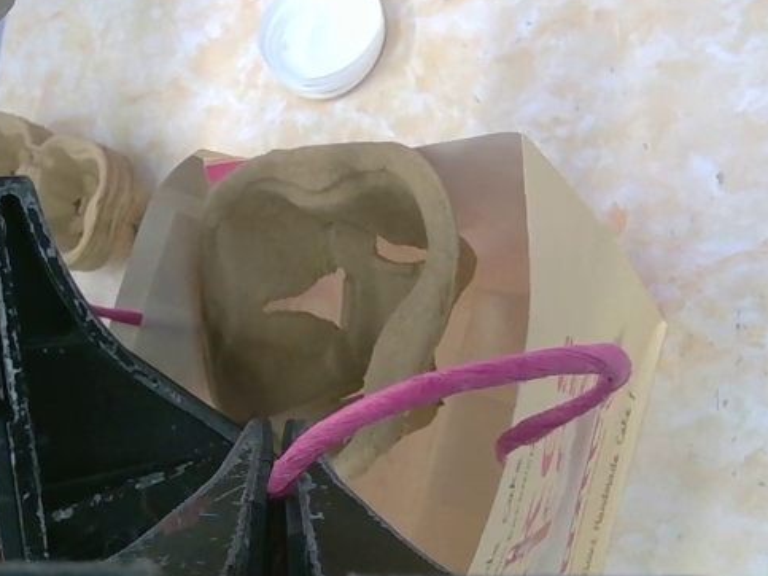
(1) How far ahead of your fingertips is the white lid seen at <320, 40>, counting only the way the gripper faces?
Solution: 41.3 cm
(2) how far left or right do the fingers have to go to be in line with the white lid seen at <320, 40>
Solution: 2.0 cm to the right
